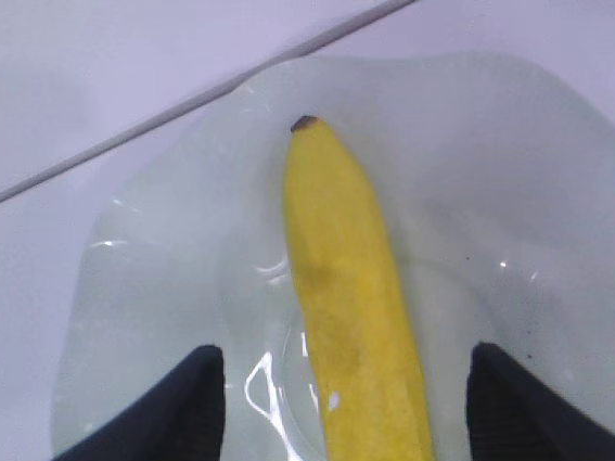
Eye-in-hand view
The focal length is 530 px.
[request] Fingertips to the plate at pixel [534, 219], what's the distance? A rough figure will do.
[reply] 0.11 metres
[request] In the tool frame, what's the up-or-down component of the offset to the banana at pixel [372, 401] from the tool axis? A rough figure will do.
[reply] Down: 0.04 metres
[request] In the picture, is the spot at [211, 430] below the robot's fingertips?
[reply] Yes
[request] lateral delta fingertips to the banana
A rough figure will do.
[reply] Right: 0.01 metres
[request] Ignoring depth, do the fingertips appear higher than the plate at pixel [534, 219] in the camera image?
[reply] No
